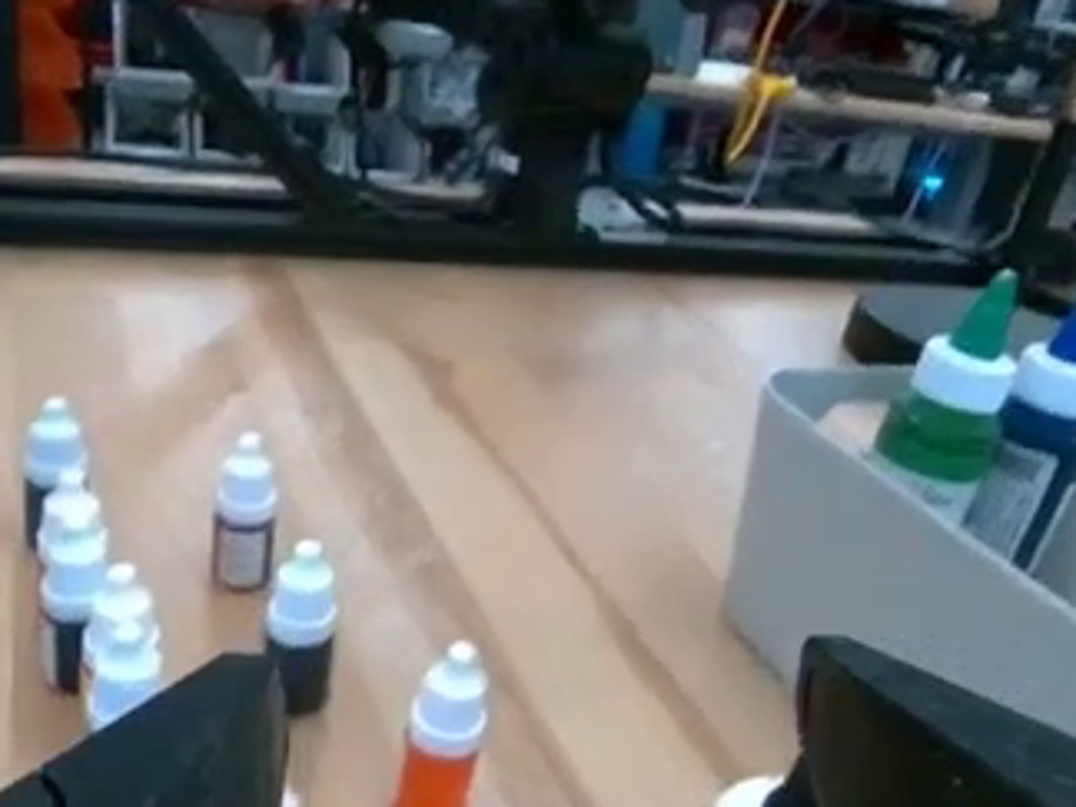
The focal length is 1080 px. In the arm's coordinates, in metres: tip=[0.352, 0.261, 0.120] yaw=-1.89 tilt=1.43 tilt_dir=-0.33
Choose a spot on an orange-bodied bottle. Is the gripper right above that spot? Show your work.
Orange-bodied bottle: at (440, 742)
Going straight down, the gripper lands: below the image
Gap right in the image ≈ -0.002 m
Gap up in the image ≈ 0.104 m
Image right, in the arm's axes = (cos(yaw), sin(yaw)) = (cos(-1.89), sin(-1.89)) = (-0.314, -0.949)
Image up, in the arm's axes = (-sin(yaw), cos(yaw)) = (0.949, -0.314)
Move = gap right · image right + gap up · image up = -0.002 · (-0.314, -0.949) + 0.104 · (0.949, -0.314) = (0.099, -0.031) m
Goal = tip + move = (0.352, 0.261) + (0.099, -0.031) = (0.451, 0.230) m
Distance to move = √(0.099² + (-0.031)²) = 0.104 m
Lined up (within 0.02 m)? 0.104 ≥ 0.02, so no
